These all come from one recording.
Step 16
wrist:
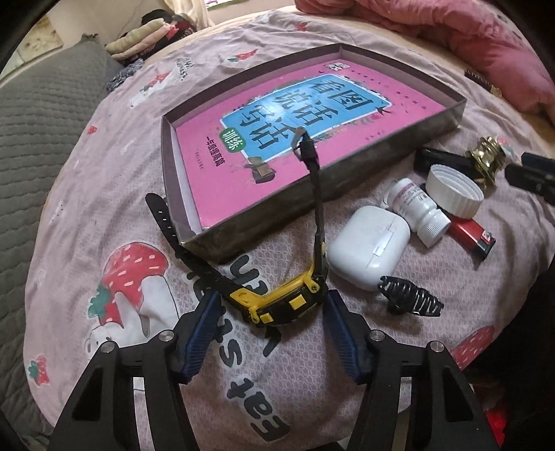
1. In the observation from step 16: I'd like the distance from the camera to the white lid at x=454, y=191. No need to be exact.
~103 mm.
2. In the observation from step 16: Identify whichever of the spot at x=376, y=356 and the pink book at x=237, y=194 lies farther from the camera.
The pink book at x=237, y=194.
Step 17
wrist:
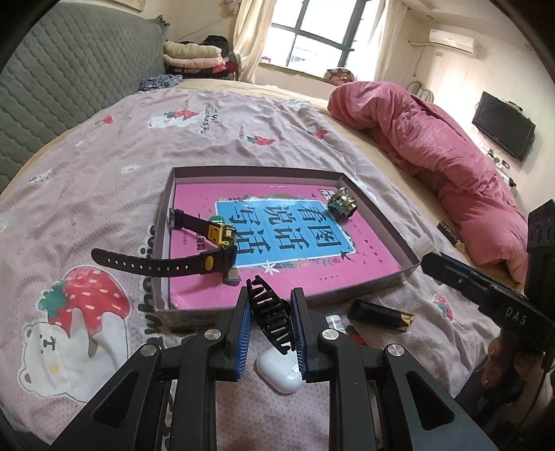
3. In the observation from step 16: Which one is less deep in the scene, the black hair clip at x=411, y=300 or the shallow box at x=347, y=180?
The black hair clip.
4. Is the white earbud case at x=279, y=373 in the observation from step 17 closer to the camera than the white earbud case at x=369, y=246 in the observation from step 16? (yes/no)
No.
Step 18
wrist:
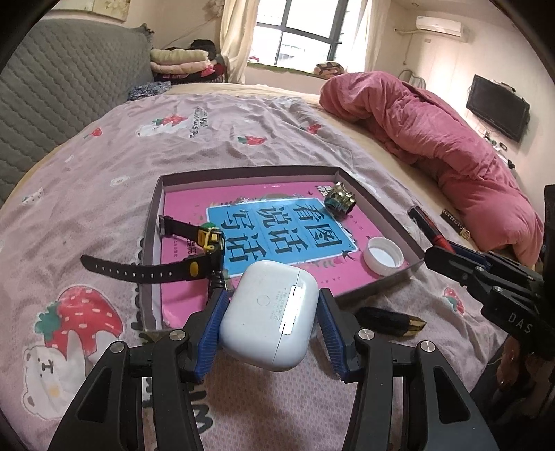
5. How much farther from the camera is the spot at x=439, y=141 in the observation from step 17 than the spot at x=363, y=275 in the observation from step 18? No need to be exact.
258 mm.
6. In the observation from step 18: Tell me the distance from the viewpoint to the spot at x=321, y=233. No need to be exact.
~265 mm.
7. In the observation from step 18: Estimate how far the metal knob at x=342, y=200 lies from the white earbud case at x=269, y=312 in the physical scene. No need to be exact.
~225 mm.
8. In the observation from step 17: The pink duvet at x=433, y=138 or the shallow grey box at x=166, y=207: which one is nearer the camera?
The shallow grey box.
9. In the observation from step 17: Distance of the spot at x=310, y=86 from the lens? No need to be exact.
~2390 mm.
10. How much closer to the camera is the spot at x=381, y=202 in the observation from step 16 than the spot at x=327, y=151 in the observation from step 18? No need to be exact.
371 mm.
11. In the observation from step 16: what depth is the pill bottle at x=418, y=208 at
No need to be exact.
~117 mm.
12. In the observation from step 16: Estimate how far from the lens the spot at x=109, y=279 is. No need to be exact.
~152 mm.
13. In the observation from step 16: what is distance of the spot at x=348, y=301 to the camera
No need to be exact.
~122 mm.
